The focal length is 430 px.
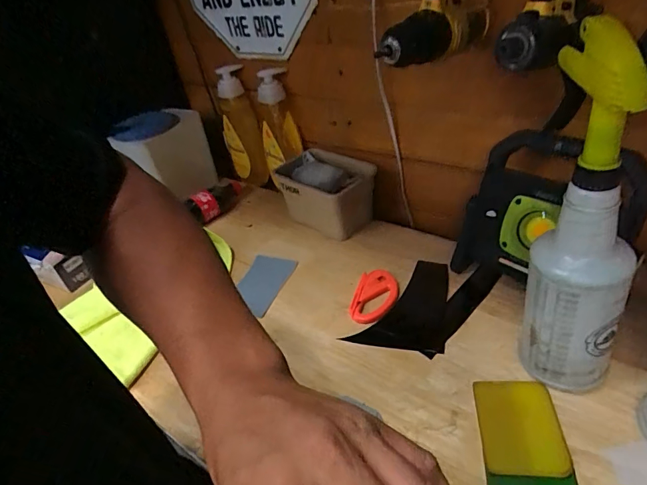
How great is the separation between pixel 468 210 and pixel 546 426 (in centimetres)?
30.1

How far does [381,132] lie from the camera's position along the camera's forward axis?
0.750 m

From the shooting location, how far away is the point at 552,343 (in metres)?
0.422

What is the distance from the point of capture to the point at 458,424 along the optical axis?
445 mm

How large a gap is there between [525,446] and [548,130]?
338 mm

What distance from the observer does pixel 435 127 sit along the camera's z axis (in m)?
0.667

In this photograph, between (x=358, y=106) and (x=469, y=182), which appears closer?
(x=469, y=182)

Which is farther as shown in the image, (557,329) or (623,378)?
(623,378)

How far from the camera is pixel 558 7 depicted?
38.6 centimetres

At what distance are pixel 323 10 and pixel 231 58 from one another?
0.928 ft

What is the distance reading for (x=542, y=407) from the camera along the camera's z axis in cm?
43.0

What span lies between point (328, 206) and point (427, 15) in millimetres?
319

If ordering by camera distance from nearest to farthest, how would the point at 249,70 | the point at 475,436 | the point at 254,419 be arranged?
the point at 254,419 → the point at 475,436 → the point at 249,70

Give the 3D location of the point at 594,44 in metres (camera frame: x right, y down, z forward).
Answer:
(0.197, -0.144, 0.313)

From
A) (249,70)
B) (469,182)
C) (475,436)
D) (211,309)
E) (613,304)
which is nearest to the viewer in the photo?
(211,309)

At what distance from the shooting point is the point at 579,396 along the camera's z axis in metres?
0.446

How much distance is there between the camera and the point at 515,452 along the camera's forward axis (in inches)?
16.11

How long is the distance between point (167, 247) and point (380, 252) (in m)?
0.429

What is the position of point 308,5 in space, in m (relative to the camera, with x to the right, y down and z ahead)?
(-0.023, -0.374, 0.676)

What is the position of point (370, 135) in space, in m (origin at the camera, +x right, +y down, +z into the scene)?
(0.082, -0.190, 0.758)

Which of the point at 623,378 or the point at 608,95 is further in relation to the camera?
the point at 623,378

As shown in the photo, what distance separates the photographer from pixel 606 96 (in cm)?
30.2

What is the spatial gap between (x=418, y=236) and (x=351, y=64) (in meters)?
0.307
